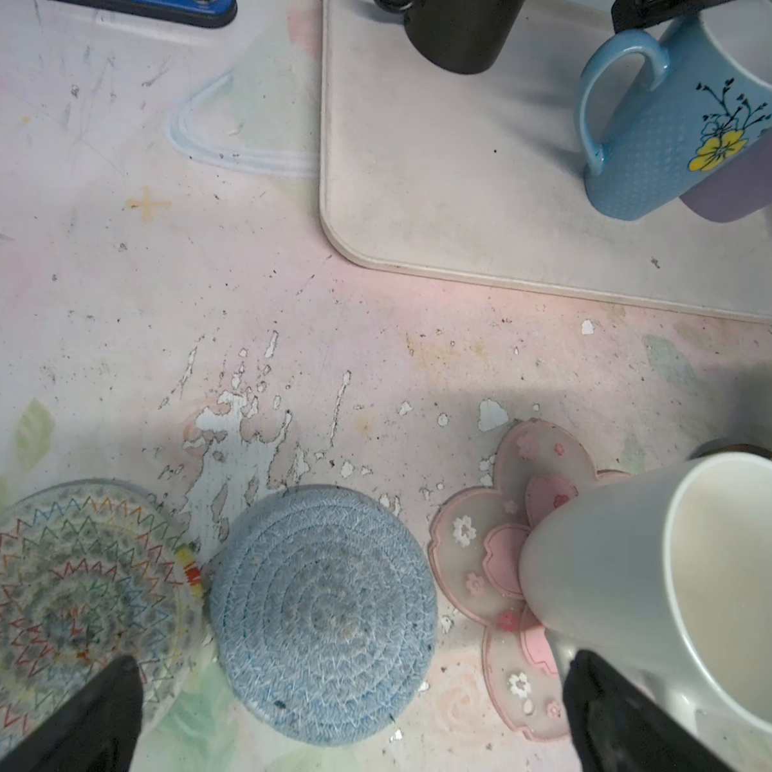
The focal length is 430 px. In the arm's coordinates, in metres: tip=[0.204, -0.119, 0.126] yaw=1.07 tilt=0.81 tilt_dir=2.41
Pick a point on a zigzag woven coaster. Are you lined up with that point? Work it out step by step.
Zigzag woven coaster: at (57, 603)
Spot straight below the gripper: (289, 616)
Offset right in the image ≈ -0.097 m
Offset up in the image ≈ 0.007 m
Image right, in the arm's axes = (cos(yaw), sin(yaw)) = (cos(1.07), sin(1.07)) = (0.480, 0.877)
Image up, in the arm's axes = (-sin(yaw), cos(yaw)) = (-0.877, 0.480)
Move = offset right × image right + offset up × image up = -0.097 × (0.480, 0.877) + 0.007 × (-0.877, 0.480) = (-0.053, -0.082) m
Goal = tip + move = (0.204, -0.119) + (-0.053, -0.082) = (0.151, -0.201) m
Distance to move = √((-0.053)² + (-0.082)²) = 0.098 m
Lined up (within 0.02 m)? 0.098 ≥ 0.02, so no
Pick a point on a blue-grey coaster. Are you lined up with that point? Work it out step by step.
Blue-grey coaster: at (326, 615)
Spot straight below the gripper: (289, 616)
Offset right in the image ≈ 0.017 m
Offset up in the image ≈ -0.001 m
Image right, in the arm's axes = (cos(yaw), sin(yaw)) = (cos(1.07), sin(1.07)) = (0.480, 0.877)
Image up, in the arm's axes = (-sin(yaw), cos(yaw)) = (-0.877, 0.480)
Move = offset right × image right + offset up × image up = 0.017 × (0.480, 0.877) + (-0.001) × (-0.877, 0.480) = (0.009, 0.014) m
Goal = tip + move = (0.204, -0.119) + (0.009, 0.014) = (0.213, -0.105) m
Distance to move = √(0.009² + 0.014²) = 0.017 m
Lined up (within 0.02 m)? 0.017 < 0.02, so yes
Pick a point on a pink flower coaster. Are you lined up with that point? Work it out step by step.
Pink flower coaster: at (486, 554)
Spot straight below the gripper: (289, 616)
Offset right in the image ≈ 0.104 m
Offset up in the image ≈ 0.025 m
Image right, in the arm's axes = (cos(yaw), sin(yaw)) = (cos(1.07), sin(1.07)) = (0.480, 0.877)
Image up, in the arm's axes = (-sin(yaw), cos(yaw)) = (-0.877, 0.480)
Move = offset right × image right + offset up × image up = 0.104 × (0.480, 0.877) + 0.025 × (-0.877, 0.480) = (0.028, 0.103) m
Goal = tip + move = (0.204, -0.119) + (0.028, 0.103) = (0.232, -0.016) m
Distance to move = √(0.028² + 0.103²) = 0.107 m
Lined up (within 0.02 m)? 0.107 ≥ 0.02, so no
